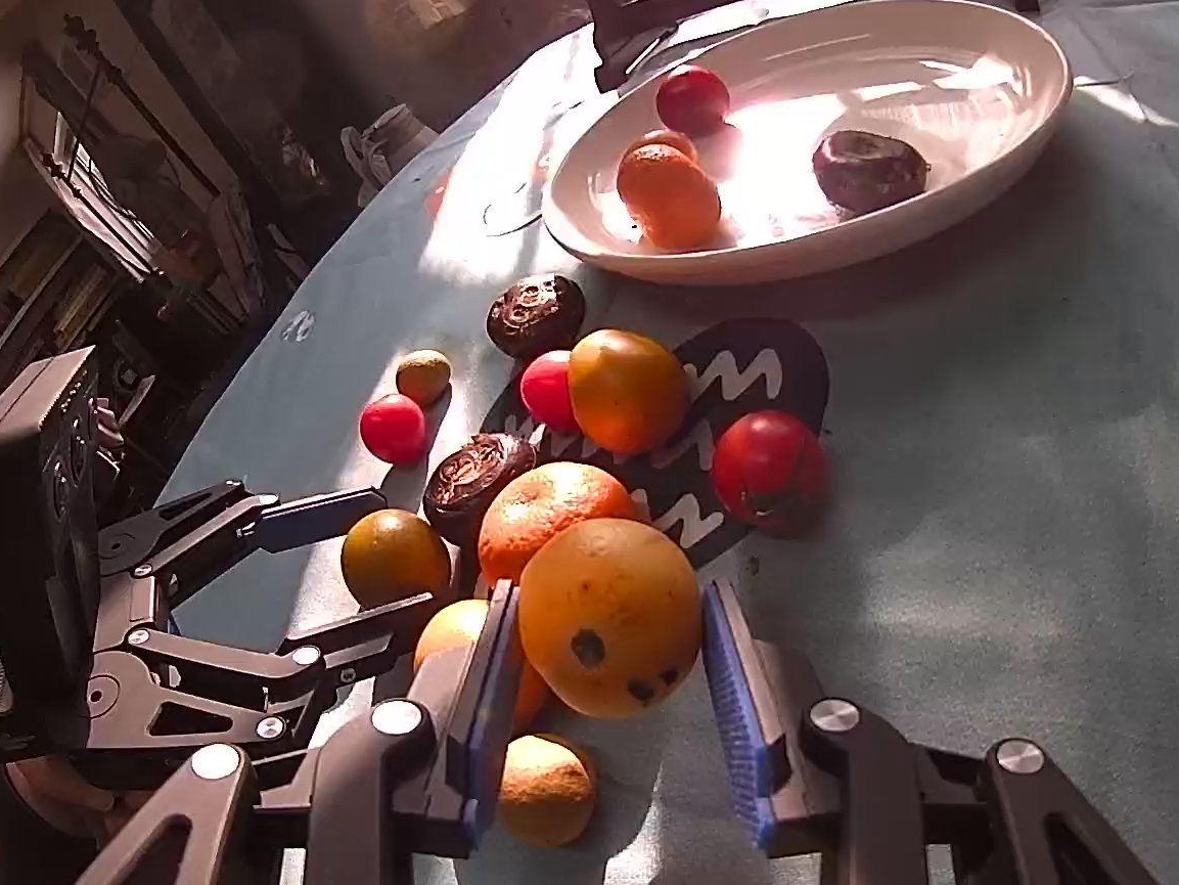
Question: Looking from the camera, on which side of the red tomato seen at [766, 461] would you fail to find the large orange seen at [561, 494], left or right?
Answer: right

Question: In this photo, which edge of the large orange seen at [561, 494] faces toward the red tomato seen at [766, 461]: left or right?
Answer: right

